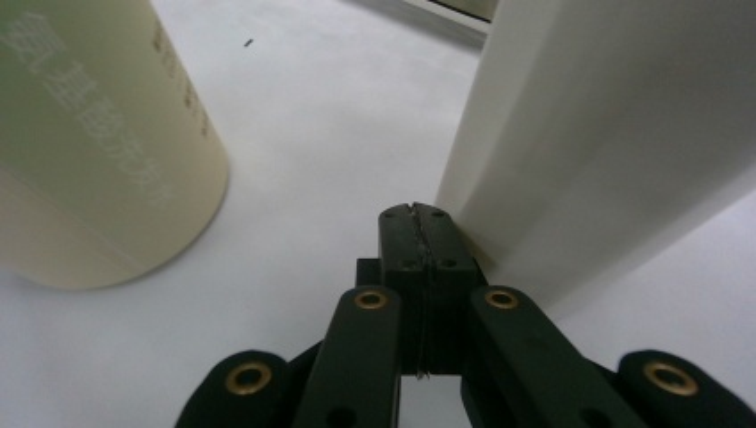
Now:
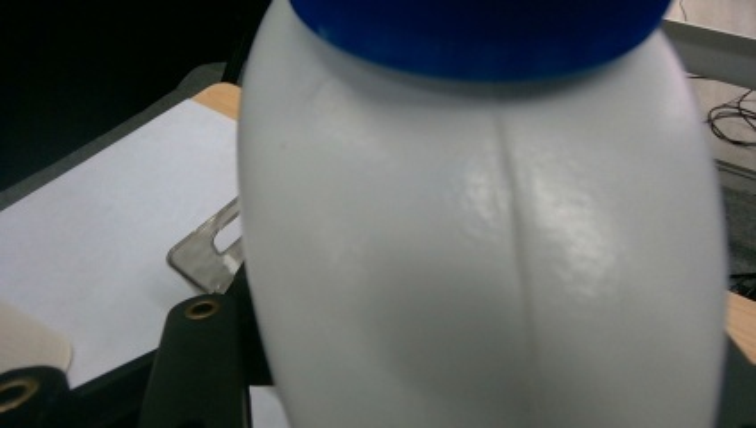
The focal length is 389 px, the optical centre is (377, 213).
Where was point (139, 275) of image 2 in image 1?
out of view
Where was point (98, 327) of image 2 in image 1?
out of view
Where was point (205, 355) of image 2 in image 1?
on the gripper
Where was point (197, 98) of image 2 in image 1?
out of view
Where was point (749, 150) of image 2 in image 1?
out of view
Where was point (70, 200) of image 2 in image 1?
out of view
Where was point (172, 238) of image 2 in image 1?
out of view
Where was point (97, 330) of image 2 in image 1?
out of view
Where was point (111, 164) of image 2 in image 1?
out of view
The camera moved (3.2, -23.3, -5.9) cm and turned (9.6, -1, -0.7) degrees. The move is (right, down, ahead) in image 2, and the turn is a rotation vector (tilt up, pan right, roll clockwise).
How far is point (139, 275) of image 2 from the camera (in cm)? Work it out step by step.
Same point in image 1: out of view, so can't triangulate
Depth ≈ 35.6 cm
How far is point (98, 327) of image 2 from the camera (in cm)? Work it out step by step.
Same point in image 1: out of view, so can't triangulate
Depth ≈ 32.5 cm
